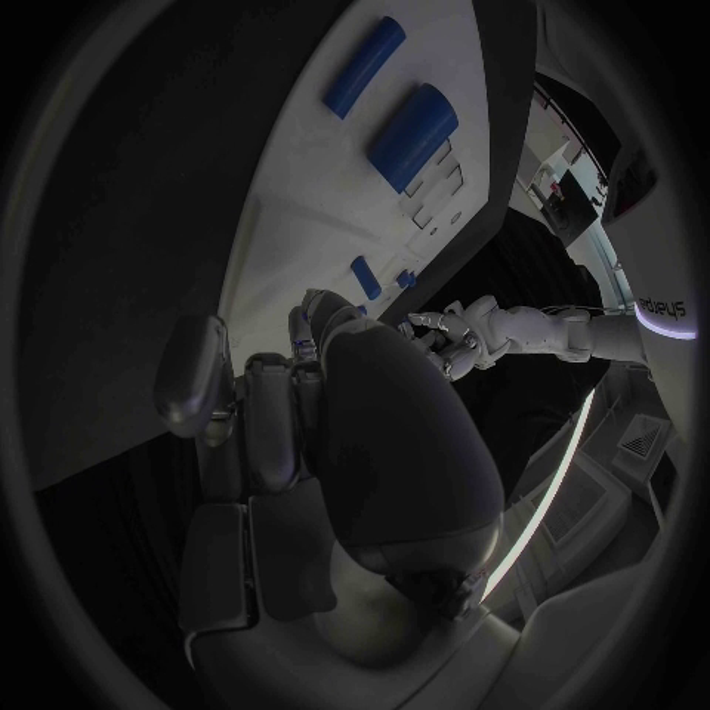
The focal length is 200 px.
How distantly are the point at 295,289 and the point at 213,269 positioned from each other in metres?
0.07

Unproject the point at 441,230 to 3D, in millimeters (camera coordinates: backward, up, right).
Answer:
(-273, 158, 144)

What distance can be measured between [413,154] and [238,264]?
122 millimetres

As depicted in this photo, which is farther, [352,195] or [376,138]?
[352,195]

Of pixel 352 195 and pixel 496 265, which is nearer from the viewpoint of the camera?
pixel 352 195

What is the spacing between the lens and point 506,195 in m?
0.33

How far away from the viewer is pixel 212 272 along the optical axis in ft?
0.38

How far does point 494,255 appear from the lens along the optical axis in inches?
45.46

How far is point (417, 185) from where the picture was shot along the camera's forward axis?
146 millimetres

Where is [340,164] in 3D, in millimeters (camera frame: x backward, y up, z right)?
(-106, 98, -6)

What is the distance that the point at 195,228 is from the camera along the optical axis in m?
0.09

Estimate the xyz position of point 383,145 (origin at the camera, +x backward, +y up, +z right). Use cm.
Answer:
(-9.5, 10.2, 2.0)

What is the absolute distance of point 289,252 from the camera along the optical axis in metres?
0.13

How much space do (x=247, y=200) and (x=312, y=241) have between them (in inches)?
2.20

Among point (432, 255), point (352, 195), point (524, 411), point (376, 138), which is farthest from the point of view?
point (524, 411)

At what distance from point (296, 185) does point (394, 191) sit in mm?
98

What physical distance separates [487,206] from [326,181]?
40.2 centimetres

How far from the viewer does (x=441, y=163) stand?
13.2 cm

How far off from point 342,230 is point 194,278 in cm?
11.5

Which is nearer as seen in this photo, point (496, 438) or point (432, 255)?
point (432, 255)

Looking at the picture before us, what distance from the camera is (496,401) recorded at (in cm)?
101.9

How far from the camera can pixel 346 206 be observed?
0.14 meters

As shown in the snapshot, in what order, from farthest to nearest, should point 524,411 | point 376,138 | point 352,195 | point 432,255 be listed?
point 524,411 → point 432,255 → point 352,195 → point 376,138
